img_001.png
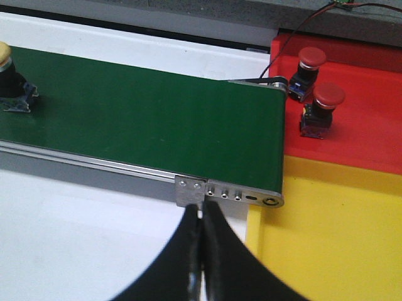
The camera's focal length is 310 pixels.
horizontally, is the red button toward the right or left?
right
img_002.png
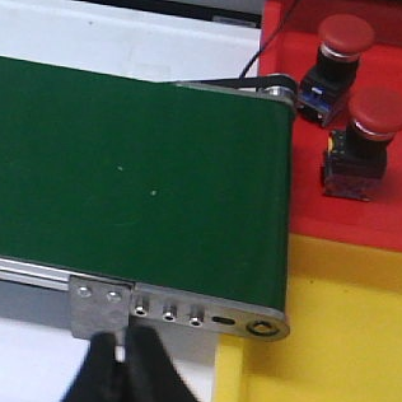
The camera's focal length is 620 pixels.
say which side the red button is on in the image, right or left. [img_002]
right
